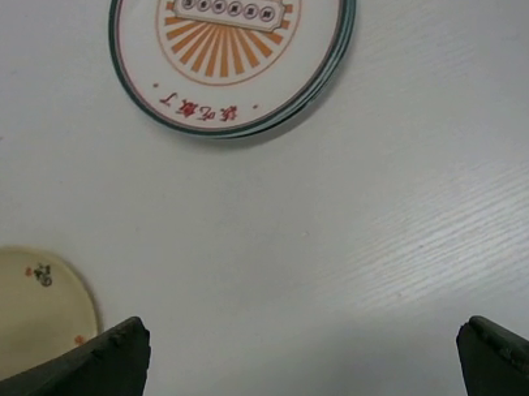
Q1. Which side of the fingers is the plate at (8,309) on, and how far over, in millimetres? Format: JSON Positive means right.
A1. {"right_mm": -237}

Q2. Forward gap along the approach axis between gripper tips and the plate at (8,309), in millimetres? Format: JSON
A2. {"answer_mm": 155}

